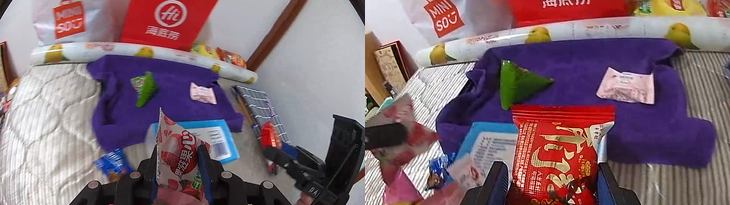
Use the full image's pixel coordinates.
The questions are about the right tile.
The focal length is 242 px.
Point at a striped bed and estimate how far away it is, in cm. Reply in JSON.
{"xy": [683, 193], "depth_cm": 21.6}
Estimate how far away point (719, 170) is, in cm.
22.0
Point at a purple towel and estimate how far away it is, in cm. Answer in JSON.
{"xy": [585, 71], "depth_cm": 38.8}
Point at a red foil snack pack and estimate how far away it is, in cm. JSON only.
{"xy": [558, 169], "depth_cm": 10.6}
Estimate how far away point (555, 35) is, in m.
0.411
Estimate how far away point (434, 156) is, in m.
0.335
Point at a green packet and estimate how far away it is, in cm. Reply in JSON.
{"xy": [519, 85], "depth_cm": 35.2}
